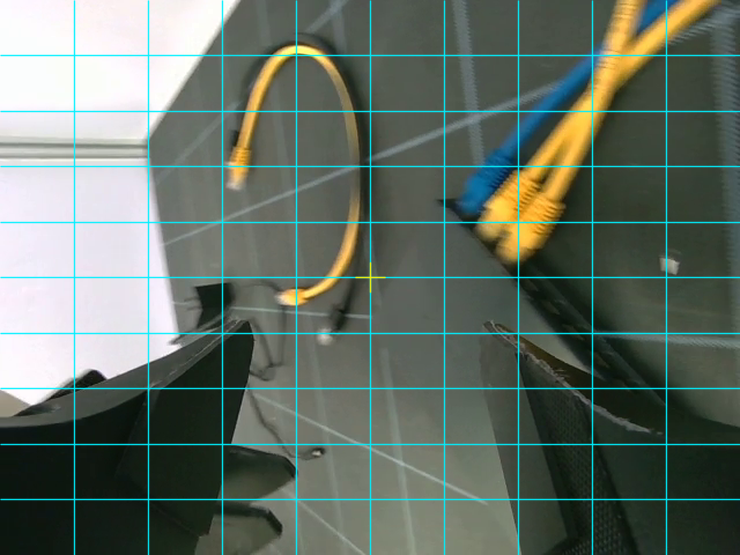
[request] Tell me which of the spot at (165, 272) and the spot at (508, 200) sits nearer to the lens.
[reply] Looks like the spot at (508, 200).
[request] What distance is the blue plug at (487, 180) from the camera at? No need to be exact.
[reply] About 21 centimeters.
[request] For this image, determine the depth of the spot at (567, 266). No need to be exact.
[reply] I'd say 20 centimeters.
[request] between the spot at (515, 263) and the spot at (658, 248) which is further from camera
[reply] I think the spot at (515, 263).
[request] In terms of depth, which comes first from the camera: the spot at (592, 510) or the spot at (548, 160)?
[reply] Closer: the spot at (592, 510)
